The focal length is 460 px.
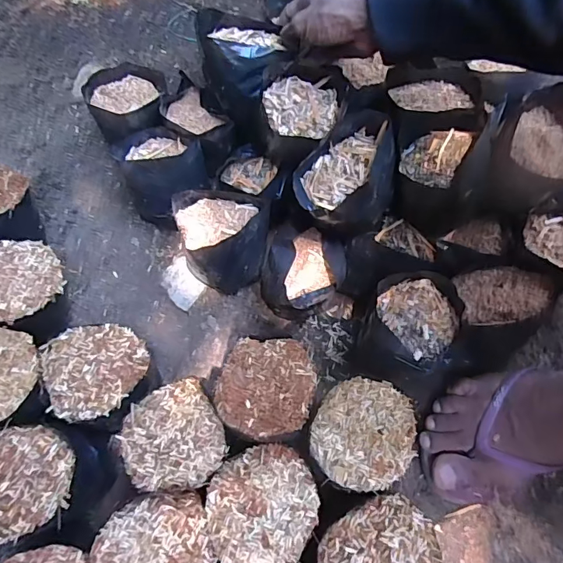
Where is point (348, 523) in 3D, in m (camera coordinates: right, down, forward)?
(0.054, 0.194, 0.369)

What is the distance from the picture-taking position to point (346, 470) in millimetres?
377

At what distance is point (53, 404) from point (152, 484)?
0.11 m

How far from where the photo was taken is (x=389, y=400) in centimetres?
40.3

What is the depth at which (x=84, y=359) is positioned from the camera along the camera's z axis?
1.370 ft

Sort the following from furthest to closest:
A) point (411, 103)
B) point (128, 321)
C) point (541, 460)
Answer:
point (128, 321), point (411, 103), point (541, 460)

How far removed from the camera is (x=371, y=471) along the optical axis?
376mm

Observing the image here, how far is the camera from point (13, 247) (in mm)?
454

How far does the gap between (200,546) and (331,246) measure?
29.9cm

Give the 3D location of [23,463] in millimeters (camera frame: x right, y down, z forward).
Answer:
(-206, 145, 367)

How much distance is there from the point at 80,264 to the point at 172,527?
1.107ft

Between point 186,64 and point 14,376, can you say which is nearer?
point 14,376

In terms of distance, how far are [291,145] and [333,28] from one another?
114mm

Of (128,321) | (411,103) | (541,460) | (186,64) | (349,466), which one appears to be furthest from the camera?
(186,64)

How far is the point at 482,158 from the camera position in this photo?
44.7cm

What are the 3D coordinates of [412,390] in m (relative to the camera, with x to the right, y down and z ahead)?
(0.146, 0.122, 0.512)

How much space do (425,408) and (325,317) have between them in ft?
0.49

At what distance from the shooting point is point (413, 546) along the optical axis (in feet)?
1.18

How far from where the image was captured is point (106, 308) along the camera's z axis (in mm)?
544

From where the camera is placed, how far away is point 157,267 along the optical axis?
0.57 metres

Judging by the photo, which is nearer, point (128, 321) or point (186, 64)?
point (128, 321)

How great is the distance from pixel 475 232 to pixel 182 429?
363 mm

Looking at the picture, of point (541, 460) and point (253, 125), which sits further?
point (253, 125)
